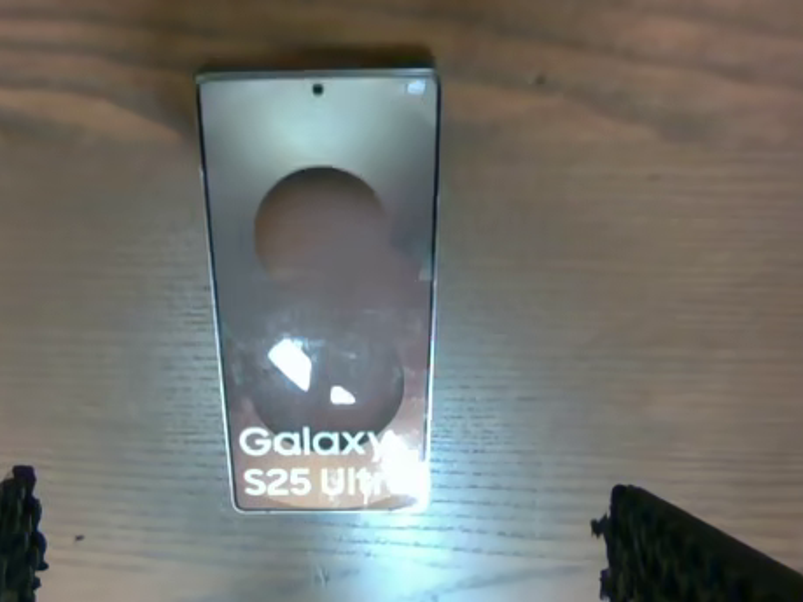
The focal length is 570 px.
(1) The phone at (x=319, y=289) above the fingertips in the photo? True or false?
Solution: true
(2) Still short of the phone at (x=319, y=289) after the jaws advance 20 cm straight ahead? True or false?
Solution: false
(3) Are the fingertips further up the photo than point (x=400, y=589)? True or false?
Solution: true
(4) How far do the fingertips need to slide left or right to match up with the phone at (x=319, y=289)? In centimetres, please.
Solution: left by 0.6 cm
